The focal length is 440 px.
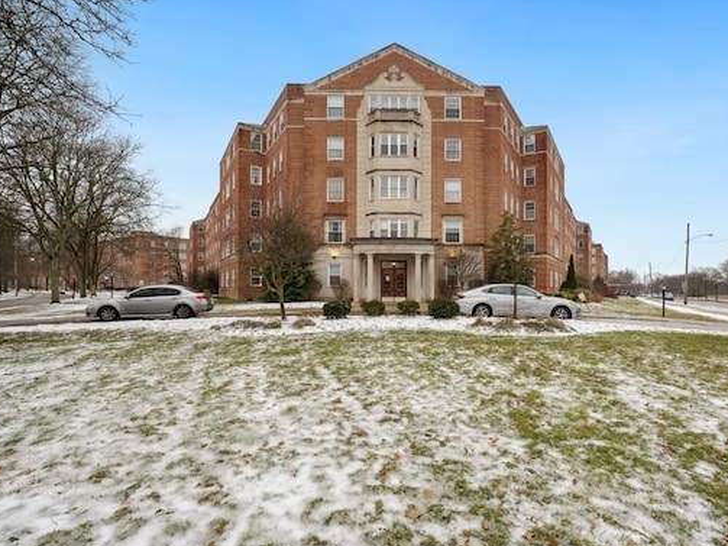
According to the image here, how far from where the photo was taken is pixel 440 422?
220 inches

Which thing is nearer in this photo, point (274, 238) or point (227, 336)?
point (227, 336)

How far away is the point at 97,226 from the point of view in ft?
120

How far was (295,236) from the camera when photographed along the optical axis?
1795cm

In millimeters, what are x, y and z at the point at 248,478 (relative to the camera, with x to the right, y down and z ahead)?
(-1088, 1956, 4211)

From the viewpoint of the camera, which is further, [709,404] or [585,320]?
[585,320]

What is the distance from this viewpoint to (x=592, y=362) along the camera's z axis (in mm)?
8474

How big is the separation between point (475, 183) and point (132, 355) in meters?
26.4

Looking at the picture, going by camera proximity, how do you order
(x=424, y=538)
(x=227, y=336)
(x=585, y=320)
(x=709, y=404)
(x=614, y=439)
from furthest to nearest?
(x=585, y=320) > (x=227, y=336) > (x=709, y=404) > (x=614, y=439) > (x=424, y=538)

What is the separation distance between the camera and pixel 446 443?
16.3 feet

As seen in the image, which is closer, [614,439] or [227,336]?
[614,439]

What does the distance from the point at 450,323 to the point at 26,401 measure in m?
11.0

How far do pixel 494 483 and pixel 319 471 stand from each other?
5.60 ft

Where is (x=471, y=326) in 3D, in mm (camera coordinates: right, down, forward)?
(3375, 1669, 13397)

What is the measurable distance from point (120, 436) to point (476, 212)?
28.6 meters

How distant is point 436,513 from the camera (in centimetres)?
360

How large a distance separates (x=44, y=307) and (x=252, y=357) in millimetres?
24511

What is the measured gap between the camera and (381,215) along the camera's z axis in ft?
98.4

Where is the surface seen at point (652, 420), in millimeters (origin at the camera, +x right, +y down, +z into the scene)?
(3885, 1985, 5572)

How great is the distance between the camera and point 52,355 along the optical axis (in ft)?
32.2

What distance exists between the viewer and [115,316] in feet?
60.3

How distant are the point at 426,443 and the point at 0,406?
233 inches

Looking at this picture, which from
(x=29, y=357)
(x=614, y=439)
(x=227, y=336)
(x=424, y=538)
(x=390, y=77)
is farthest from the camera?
(x=390, y=77)
